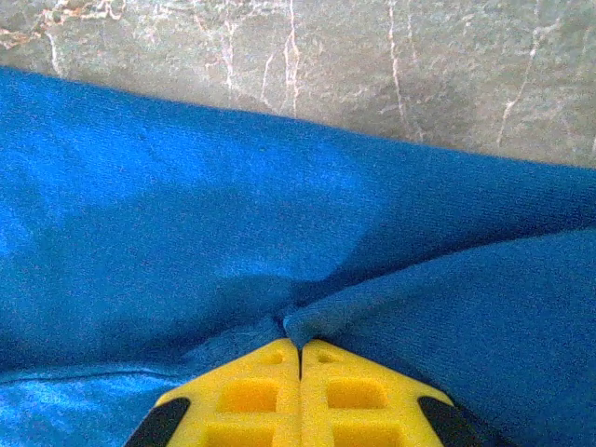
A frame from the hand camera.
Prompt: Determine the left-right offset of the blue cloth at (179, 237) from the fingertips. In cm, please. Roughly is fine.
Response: From here, 3 cm to the left.

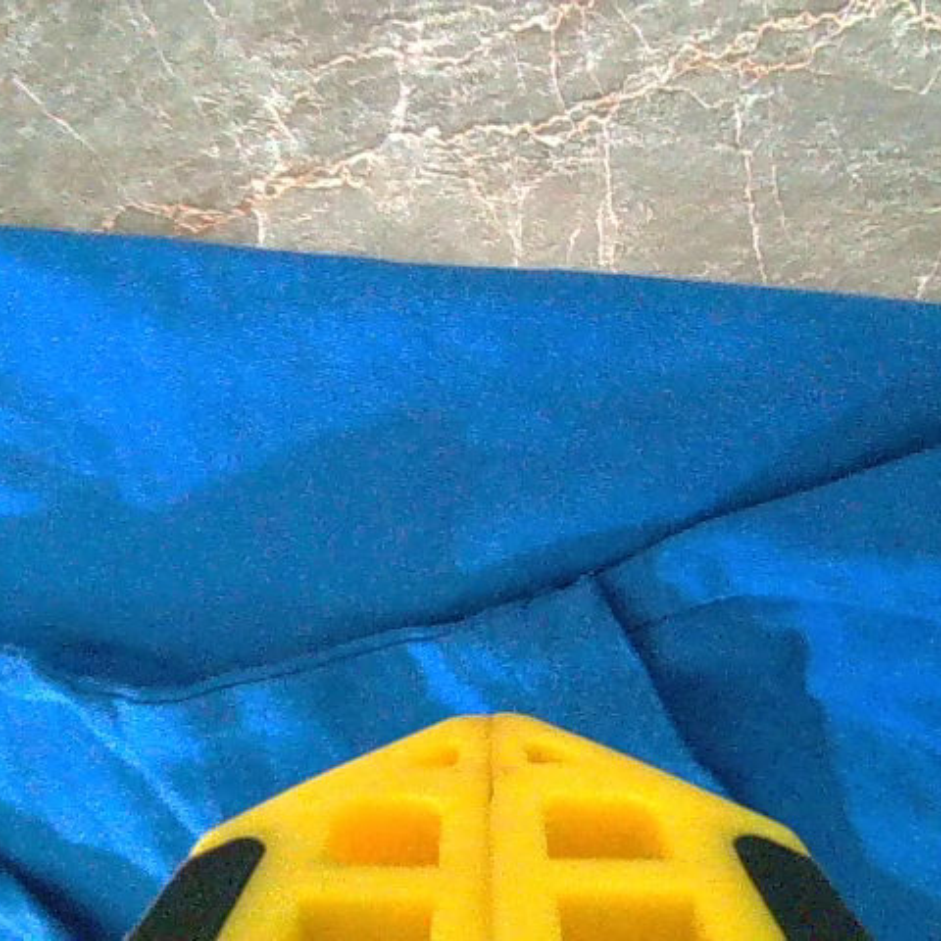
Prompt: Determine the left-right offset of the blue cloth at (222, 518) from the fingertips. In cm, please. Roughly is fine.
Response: From here, 5 cm to the left.

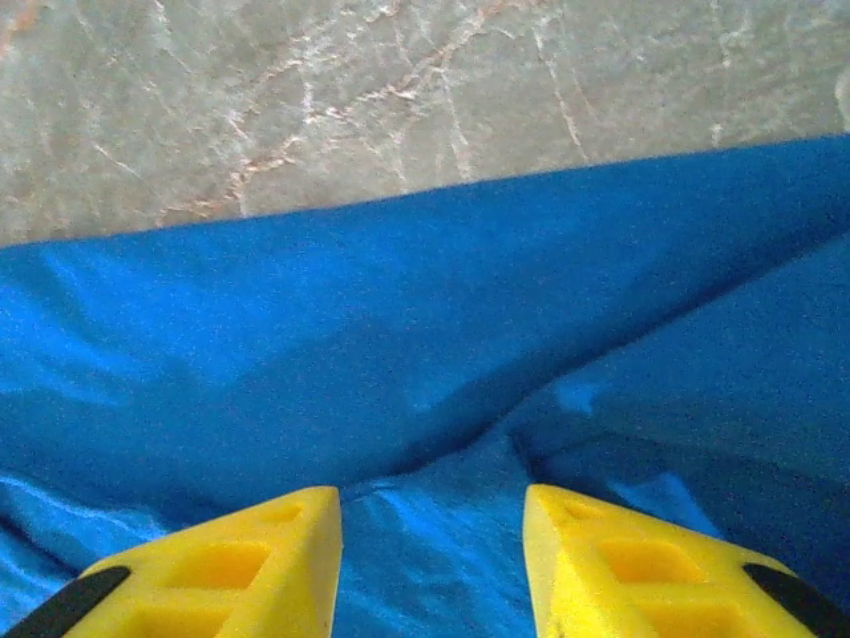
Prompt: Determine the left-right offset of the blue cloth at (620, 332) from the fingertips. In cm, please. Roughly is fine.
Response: From here, 4 cm to the right.

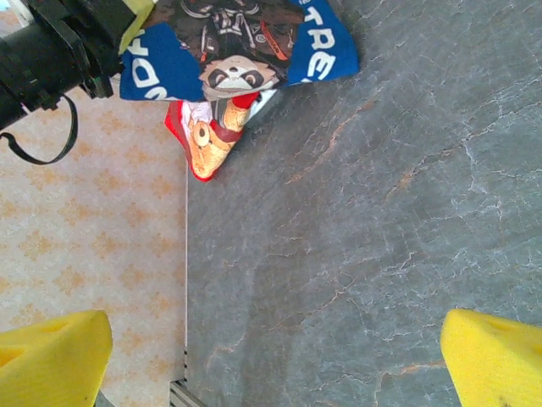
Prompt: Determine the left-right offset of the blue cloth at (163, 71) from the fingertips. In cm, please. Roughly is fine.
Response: From here, 11 cm to the left.

